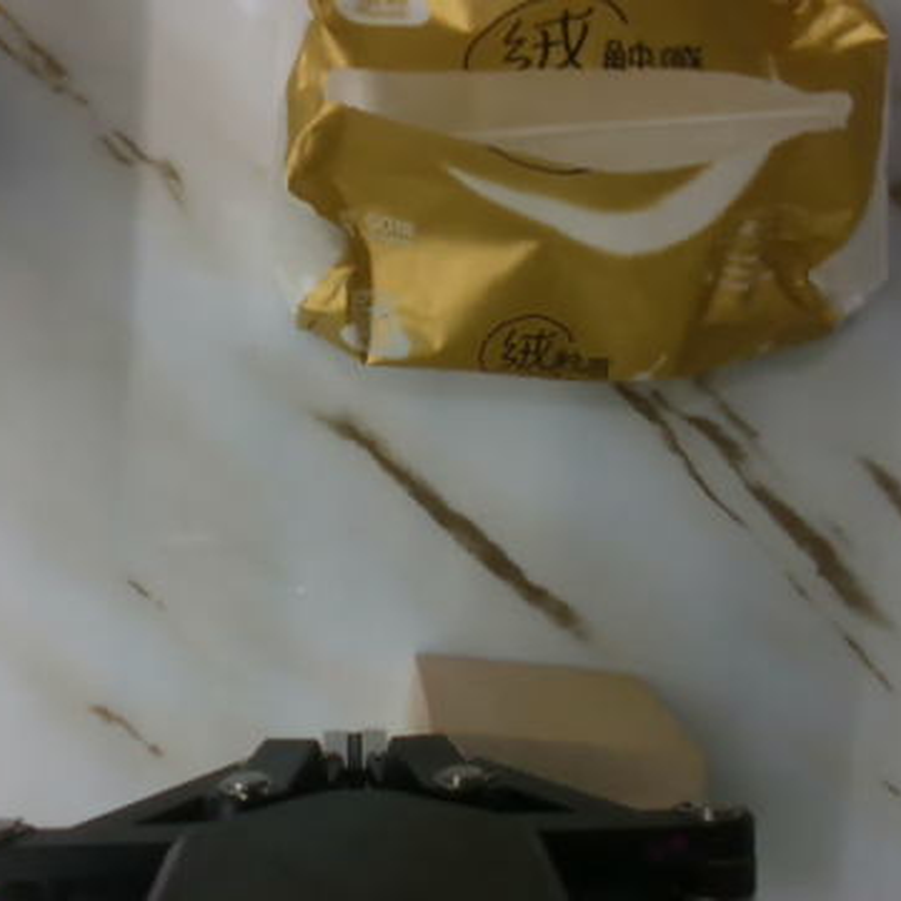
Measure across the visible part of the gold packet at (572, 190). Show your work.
Physical size ≈ 12.8 cm
Endpoints: (289, 190), (884, 190)
Apparent size = 884 - 289 = 595 px
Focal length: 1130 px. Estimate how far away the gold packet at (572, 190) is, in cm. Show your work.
Depth = focal length * physical size / apparent size = 1130 * 12.8 / 595 = 24.3 cm
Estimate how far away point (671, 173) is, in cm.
22.4
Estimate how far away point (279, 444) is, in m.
0.290
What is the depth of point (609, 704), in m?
0.269
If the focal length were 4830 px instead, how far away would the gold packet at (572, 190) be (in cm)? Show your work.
Depth = focal length * physical size / apparent size = 4830 * 12.8 / 595 = 103.9 cm
